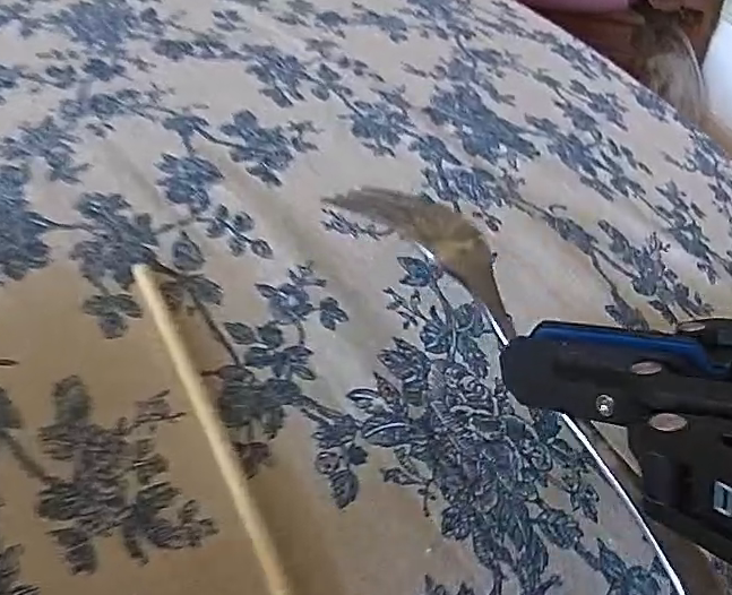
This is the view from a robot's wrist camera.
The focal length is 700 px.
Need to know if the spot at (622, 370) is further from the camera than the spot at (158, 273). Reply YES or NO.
NO.
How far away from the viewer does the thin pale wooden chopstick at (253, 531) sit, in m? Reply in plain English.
Roughly 0.158m from the viewpoint.
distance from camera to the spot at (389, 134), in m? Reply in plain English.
Looks like 0.309m.
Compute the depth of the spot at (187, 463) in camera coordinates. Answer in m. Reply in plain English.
The camera is 0.168m from the spot at (187, 463).
